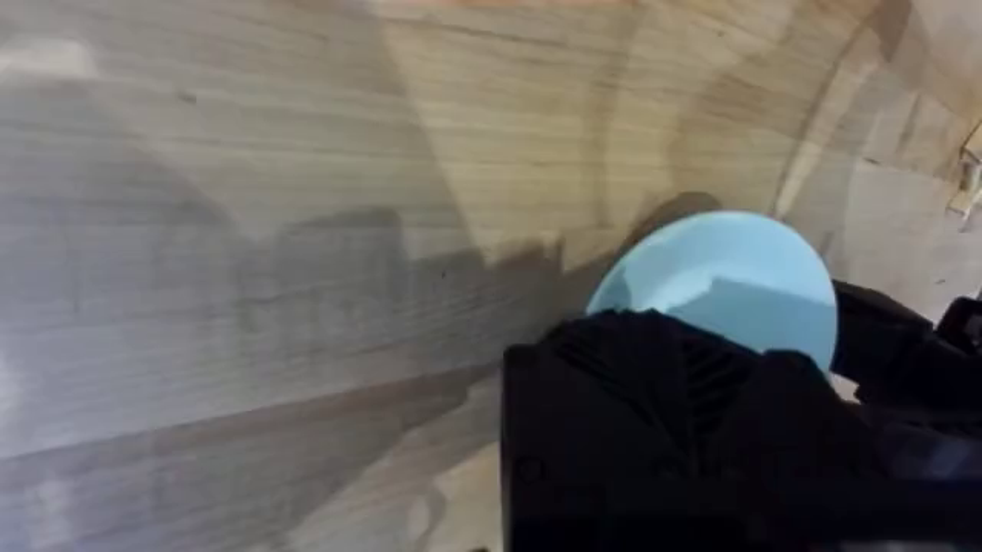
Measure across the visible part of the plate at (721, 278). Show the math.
True span ≈ 7.4 cm
Edges: (627, 253), (836, 304)
Apparent span = √((836 - 627)² + (304 - 253)²) = 215 px
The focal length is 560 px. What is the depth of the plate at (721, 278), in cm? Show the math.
Distance = focal length · true span / apparent span = 560 · 7.4 / 215 = 19.3 cm
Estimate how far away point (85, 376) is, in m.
0.106
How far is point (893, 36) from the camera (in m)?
0.287
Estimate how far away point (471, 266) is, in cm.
15.9
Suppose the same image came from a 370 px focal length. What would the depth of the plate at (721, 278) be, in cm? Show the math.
Distance = focal length · true span / apparent span = 370 · 7.4 / 215 = 12.7 cm
